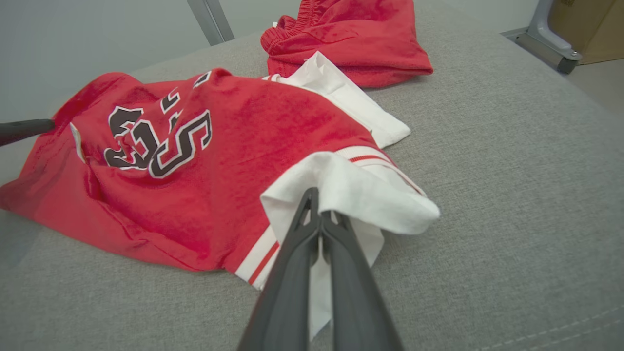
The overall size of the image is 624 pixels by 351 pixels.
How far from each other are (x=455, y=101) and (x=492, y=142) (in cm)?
4.8

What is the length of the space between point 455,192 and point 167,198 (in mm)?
195

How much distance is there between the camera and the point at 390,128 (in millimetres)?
179

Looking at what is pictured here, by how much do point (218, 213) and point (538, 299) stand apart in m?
0.184

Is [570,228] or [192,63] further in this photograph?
[192,63]

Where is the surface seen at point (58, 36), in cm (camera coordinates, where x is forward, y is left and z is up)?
(50.5, 58.0, 35.8)

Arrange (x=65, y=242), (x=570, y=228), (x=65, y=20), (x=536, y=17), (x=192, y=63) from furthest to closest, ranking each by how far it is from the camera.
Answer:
(x=536, y=17) > (x=65, y=20) > (x=192, y=63) > (x=65, y=242) > (x=570, y=228)

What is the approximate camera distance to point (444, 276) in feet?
0.420

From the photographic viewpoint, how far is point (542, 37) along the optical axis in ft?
2.246

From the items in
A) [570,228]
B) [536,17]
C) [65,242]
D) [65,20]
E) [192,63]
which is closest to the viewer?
[570,228]

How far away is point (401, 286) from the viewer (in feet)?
0.424

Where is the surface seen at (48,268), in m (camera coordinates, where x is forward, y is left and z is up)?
(0.173, 0.203, -0.057)

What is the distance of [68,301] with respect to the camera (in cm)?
15.7

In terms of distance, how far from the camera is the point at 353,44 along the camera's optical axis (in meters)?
0.208

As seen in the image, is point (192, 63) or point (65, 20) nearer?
point (192, 63)

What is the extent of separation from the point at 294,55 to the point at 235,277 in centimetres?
19.7

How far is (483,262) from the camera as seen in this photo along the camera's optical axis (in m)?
0.128

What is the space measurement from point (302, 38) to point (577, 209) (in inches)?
9.55

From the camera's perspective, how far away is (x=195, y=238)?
0.515 feet

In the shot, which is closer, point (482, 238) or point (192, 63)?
point (482, 238)

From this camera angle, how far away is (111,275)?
0.529ft

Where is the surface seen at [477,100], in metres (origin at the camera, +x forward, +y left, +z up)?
(0.188, -0.132, 0.074)

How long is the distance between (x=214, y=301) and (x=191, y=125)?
4.60 inches
